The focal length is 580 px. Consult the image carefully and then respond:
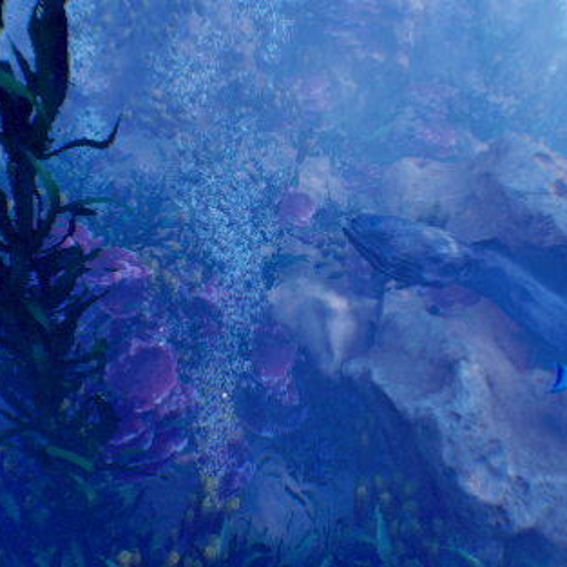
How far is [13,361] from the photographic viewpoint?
421 centimetres

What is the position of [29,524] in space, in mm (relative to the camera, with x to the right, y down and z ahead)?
(-2406, 2245, 5794)

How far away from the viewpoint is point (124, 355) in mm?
6789

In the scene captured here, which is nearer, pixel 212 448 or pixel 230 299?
pixel 212 448

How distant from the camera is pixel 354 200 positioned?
37.1ft

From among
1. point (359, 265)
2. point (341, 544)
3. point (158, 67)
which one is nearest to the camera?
point (341, 544)

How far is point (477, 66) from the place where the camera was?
531 inches

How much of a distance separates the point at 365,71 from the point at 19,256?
10.7m

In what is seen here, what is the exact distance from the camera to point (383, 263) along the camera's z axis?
700 centimetres

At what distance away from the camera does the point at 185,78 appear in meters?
10.7

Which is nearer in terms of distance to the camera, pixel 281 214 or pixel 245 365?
pixel 245 365

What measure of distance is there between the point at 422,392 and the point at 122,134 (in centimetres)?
686

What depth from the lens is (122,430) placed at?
21.4 feet

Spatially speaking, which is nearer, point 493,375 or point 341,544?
point 341,544

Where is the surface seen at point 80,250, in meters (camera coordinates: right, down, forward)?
(-1.38, -0.24, 3.94)

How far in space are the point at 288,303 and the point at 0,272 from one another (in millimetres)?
5316

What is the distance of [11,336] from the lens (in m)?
4.01

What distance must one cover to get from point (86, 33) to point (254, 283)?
17.2 ft

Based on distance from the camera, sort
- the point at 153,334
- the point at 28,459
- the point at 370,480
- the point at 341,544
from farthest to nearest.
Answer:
1. the point at 370,480
2. the point at 153,334
3. the point at 341,544
4. the point at 28,459

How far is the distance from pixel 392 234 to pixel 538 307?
278 cm

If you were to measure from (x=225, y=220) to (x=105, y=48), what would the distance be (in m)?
3.67

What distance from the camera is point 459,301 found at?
27.7 ft

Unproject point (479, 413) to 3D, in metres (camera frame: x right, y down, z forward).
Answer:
(2.20, 1.42, 6.73)
